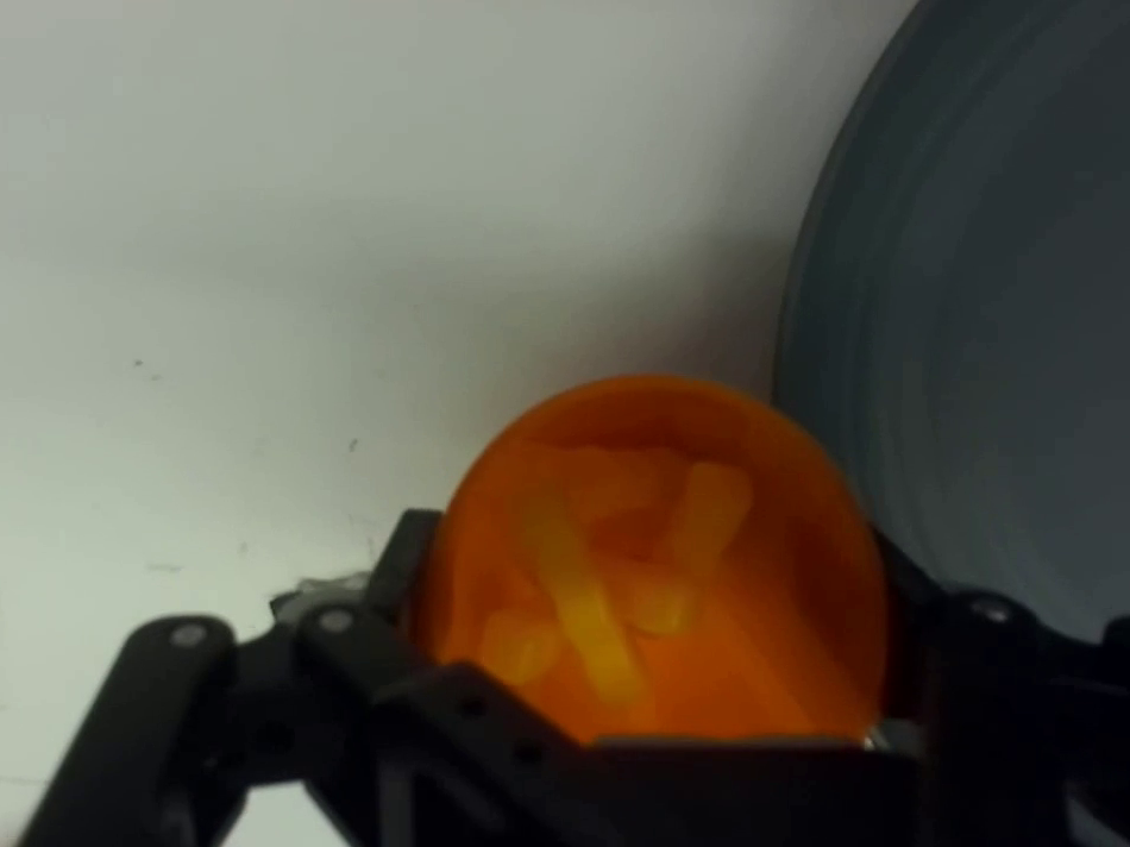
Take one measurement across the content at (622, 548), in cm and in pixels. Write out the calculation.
Real size ≈ 3.9 cm
Opposite edges: (584, 675), (652, 450)
Size in pixels = √((652 - 584)² + (675 - 450)²) = 235 px
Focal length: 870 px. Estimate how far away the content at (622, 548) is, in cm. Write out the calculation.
Depth = focal length × real size / size in pixels = 870 × 3.9 / 235 = 14.4 cm
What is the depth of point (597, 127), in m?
0.200
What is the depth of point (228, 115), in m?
0.212
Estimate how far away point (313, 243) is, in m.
0.214
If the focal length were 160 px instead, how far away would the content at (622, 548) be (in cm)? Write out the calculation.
Depth = focal length × real size / size in pixels = 160 × 3.9 / 235 = 2.7 cm
